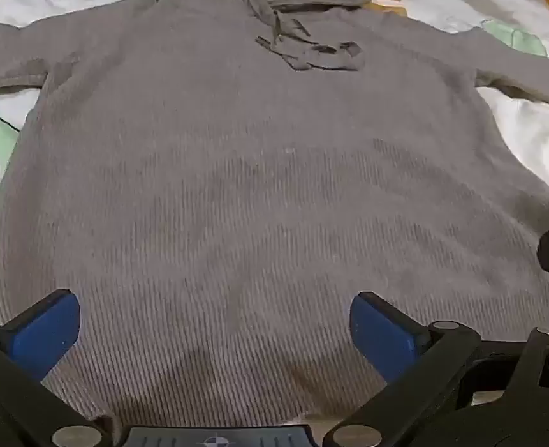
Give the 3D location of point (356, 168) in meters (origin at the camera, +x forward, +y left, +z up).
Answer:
(0.341, -0.060, 0.039)

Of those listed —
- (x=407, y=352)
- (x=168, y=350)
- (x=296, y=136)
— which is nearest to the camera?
(x=407, y=352)

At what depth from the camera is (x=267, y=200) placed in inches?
12.17

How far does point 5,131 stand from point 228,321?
9.37 inches

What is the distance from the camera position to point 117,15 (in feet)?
1.455

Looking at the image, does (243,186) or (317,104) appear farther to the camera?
(317,104)

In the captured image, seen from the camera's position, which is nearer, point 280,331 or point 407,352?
point 407,352

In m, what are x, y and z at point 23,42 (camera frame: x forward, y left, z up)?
(0.393, 0.243, 0.176)

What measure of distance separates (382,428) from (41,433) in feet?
0.167

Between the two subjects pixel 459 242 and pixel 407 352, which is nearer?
pixel 407 352

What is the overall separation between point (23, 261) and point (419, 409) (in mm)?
229

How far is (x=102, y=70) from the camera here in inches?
14.81

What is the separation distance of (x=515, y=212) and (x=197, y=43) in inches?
12.72

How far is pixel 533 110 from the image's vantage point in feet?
1.464

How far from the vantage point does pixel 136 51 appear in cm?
40.9

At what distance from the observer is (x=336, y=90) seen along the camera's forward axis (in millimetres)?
413

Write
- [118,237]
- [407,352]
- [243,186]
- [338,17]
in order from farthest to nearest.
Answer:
[338,17], [243,186], [118,237], [407,352]

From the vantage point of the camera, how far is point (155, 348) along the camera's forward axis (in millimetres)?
226

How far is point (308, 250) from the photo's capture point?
285mm

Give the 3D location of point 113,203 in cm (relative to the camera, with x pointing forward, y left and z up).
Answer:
(28.8, 10.2, 1.2)

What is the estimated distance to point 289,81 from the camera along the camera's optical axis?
16.34 inches

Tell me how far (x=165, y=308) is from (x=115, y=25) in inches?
12.80

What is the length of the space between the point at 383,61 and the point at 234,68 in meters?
0.158
